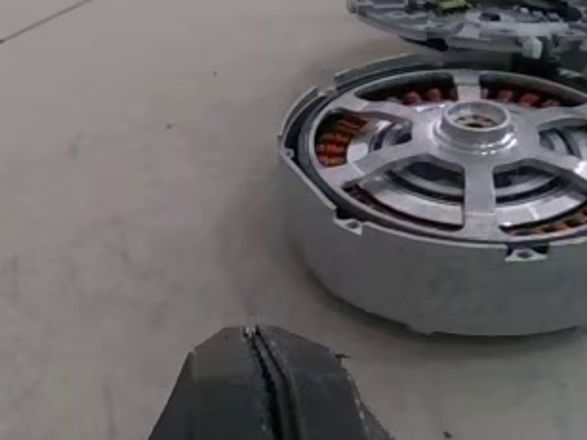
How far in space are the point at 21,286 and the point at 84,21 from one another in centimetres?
18.8

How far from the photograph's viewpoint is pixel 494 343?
0.168 meters

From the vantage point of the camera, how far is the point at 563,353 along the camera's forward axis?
0.165 meters

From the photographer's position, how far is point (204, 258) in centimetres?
19.6

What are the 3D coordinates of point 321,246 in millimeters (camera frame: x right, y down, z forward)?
(6, 6, 177)

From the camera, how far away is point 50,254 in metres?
0.200

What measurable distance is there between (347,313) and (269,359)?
9.7 centimetres

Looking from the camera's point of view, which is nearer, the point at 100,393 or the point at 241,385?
the point at 241,385

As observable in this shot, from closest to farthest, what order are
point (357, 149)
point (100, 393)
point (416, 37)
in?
point (100, 393), point (357, 149), point (416, 37)

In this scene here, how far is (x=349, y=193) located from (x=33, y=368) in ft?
0.277

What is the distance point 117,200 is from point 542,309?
12.0cm

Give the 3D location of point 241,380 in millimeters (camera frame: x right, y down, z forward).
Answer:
(-5, 17, 76)

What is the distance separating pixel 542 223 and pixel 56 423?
0.365 ft

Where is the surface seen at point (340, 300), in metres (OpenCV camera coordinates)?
(0.011, 0.019, 0.182)

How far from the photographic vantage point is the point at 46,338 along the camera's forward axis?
173 mm

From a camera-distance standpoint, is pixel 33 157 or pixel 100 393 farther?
pixel 33 157

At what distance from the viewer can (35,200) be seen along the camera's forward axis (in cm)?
22.2

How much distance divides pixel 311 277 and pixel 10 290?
7.8 cm

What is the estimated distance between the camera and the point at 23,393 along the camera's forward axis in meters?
0.159

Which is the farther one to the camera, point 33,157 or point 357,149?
point 33,157

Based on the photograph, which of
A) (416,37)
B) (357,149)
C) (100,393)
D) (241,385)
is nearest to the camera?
(241,385)

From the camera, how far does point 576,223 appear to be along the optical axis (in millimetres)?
166

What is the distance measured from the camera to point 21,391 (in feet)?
0.521
